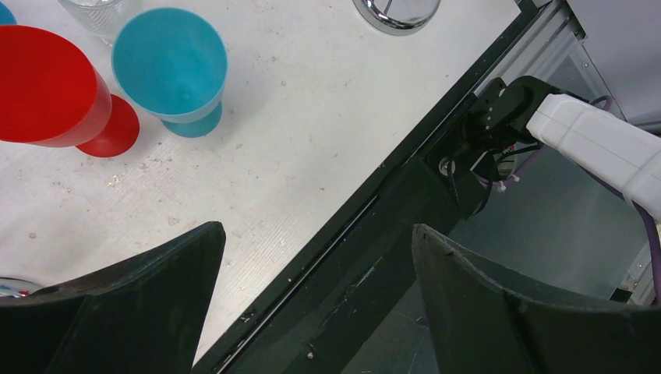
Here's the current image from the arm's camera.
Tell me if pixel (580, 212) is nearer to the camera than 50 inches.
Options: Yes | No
Yes
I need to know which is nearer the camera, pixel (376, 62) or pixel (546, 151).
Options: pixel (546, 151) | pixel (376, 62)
pixel (376, 62)
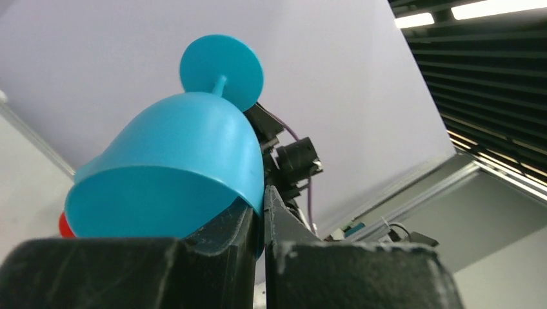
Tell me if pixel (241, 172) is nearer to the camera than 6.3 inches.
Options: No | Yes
Yes
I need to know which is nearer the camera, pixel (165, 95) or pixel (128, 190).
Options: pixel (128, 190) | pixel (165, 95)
pixel (128, 190)
